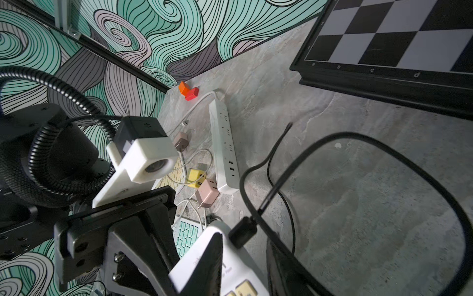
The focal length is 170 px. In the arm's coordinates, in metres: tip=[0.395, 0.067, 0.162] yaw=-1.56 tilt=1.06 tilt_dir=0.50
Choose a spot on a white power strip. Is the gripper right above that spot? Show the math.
White power strip: pixel (227, 174)
Spot straight below the gripper: (249, 240)
Gap right in the picture ≈ -0.145 m
Gap up in the picture ≈ 0.090 m
Picture right, in the arm's axes = (cos(yaw), sin(yaw)) = (cos(-1.56), sin(-1.56)) = (0.011, -1.000)
Picture up, in the arm's axes = (-sin(yaw), cos(yaw)) = (1.000, 0.011)
Move = gap right × picture right + gap up × picture up = -0.145 × (0.011, -1.000) + 0.090 × (1.000, 0.011) = (0.088, 0.146) m
Target = tip + move = (0.395, 0.067) + (0.088, 0.146) = (0.483, 0.213) m
Length of the move = √(0.088² + 0.146²) = 0.170 m
Lined up (within 0.02 m)? 0.170 ≥ 0.02, so no
